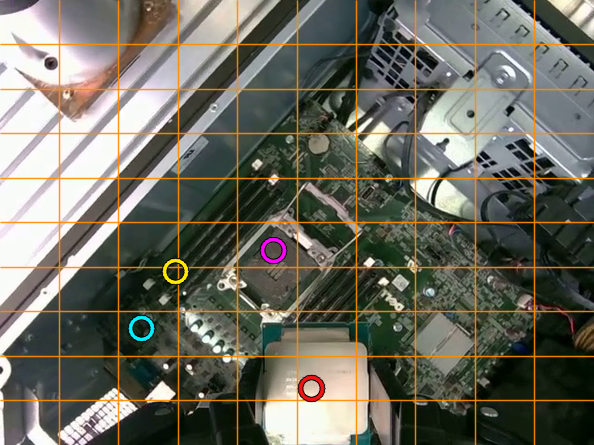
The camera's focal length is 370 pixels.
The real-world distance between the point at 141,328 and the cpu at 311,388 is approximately 10.0 in.
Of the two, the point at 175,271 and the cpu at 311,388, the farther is the point at 175,271.
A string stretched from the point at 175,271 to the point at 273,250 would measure 3.7 in.
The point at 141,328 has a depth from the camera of 13.8 in.
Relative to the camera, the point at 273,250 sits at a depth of 13.7 in.
